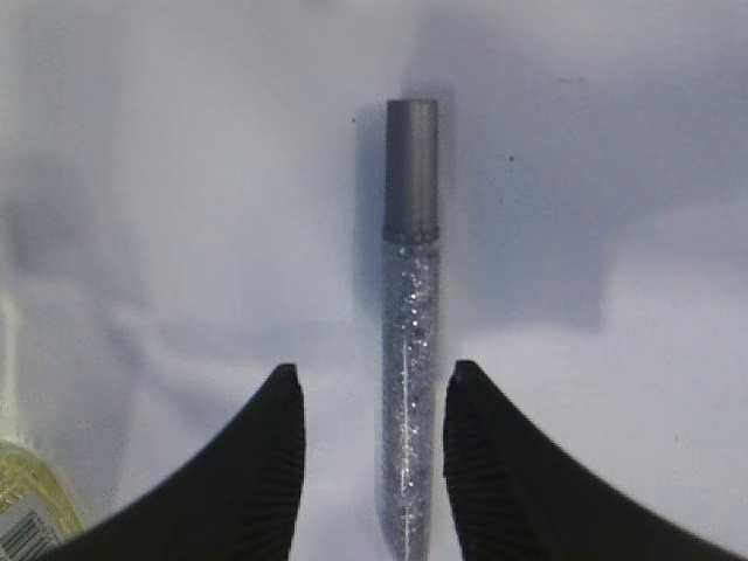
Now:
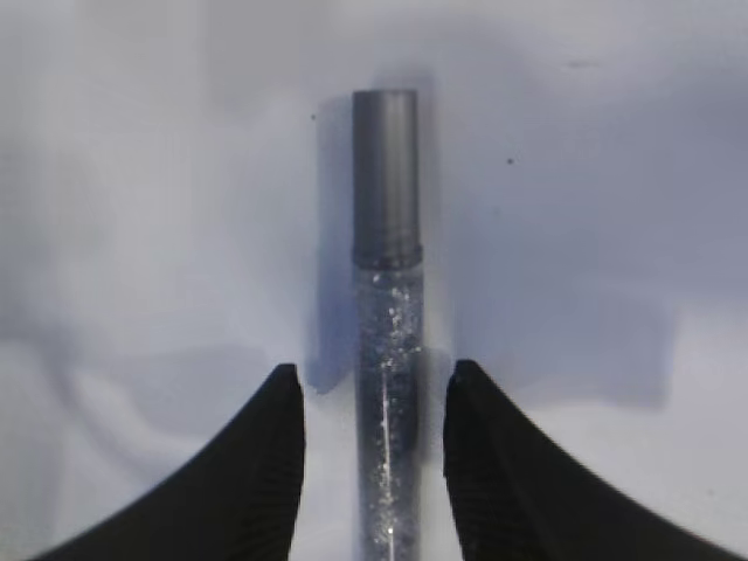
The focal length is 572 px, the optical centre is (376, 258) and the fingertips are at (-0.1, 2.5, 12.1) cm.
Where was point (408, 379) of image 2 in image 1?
[426, 334]
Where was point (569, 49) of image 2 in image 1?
[569, 63]
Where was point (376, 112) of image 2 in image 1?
[406, 116]
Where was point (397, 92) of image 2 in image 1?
[423, 101]
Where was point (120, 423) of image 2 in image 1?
[181, 375]
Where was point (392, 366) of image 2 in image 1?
[412, 324]
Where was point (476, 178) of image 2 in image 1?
[486, 173]
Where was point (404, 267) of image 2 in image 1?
[425, 242]
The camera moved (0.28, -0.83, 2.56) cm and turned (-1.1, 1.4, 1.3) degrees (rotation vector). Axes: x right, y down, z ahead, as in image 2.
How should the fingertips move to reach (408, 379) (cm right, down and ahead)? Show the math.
In image 1: (426, 334)
Lens distortion: small
With the camera's turn undone = (426, 334) rotated by (1.1, -1.4, -1.3) degrees = (413, 322)
Disparity in y = 322 - 379 = -57 px
Pixels from centre = 322 - 258 = 64 px
Depth = (focal length · move down - pixels from centre · move ahead) / disparity = (572 · (-0.83) - 64 · 2.56) / (-57) = (-474.76 - 163.84) / (-57) = -638.6 / (-57) = 11.2 cm
Right of the camera = (x - centre x) · depth / focal length = (408 - 376) · 11.2 / 572 = 0.6 cm
Down from the camera = (y - centre y) · depth / focal length = (379 - 258) · 11.2 / 572 = 2.4 cm
From the fingertips = (right, down, depth) - fingertips = (0.6, 2.4, 11.2) - (-0.1, 2.5, 12.1) = (0.7, -0.1, -0.9) cm
If I closed now, would that point be between the fingertips? yes
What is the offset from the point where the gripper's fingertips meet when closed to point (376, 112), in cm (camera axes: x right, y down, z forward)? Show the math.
In image 1: (406, 116)
Lens distortion: small
With the camera's turn undone = (406, 116) rotated by (1.1, -1.4, -1.3) degrees = (389, 104)
Disparity in x = 389 - 376 = 13 px
Pixels from centre = 389 - 376 = 13 px
Depth = (focal length · move right - pixels from centre · move ahead) / disparity = (572 · 0.28 - 13 · 2.56) / 13 = (160.16 - 33.28) / 13 = 126.88 / 13 = 9.8 cm
Right of the camera = (x - centre x) · depth / focal length = (376 - 376) · 9.8 / 572 = 0.0 cm
Down from the camera = (y - centre y) · depth / focal length = (112 - 258) · 9.8 / 572 = -2.5 cm
From the fingertips = (right, down, depth) - fingertips = (0.0, -2.5, 9.8) - (-0.1, 2.5, 12.1) = (0.1, -5.0, -2.3) cm
If I closed now, would that point be between the fingertips? no
